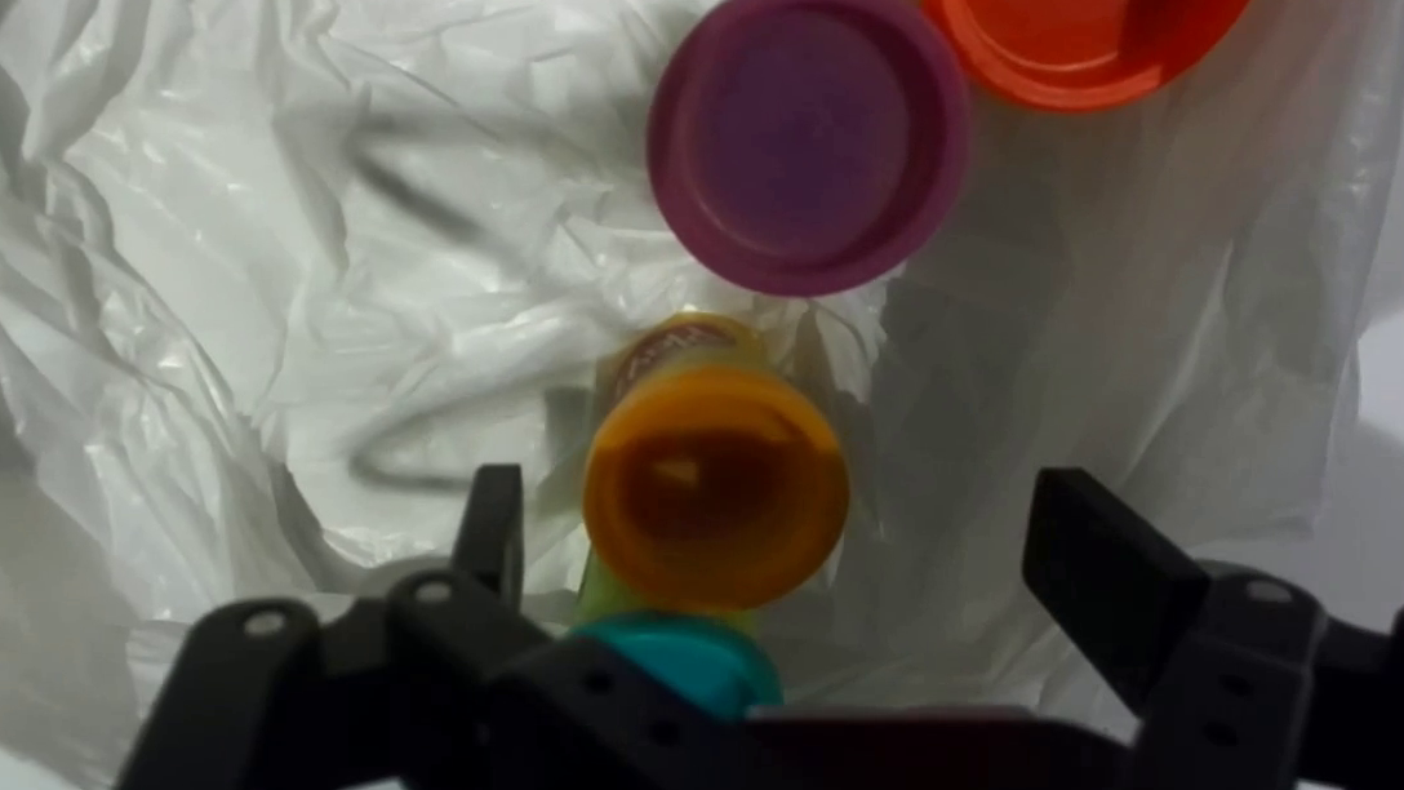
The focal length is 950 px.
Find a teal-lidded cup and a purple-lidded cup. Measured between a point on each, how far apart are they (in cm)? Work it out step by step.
Teal-lidded cup: at (679, 655), depth ≈ 18.4 cm
Purple-lidded cup: at (811, 133), depth ≈ 15.4 cm
Offset in the image plane ≈ 9.6 cm
Depth offset = 18.4 − 15.4 = 3.0 cm
Distance = √(offset in the image plane² + depth offset²) = √(9.6² + 3.0²) = 10.1 cm
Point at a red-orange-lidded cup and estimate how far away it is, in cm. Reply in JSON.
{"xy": [1087, 1], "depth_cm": 14.7}
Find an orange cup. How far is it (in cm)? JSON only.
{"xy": [718, 482], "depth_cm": 18.2}
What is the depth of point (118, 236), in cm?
20.7
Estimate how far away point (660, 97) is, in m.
0.151
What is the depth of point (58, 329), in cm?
20.4
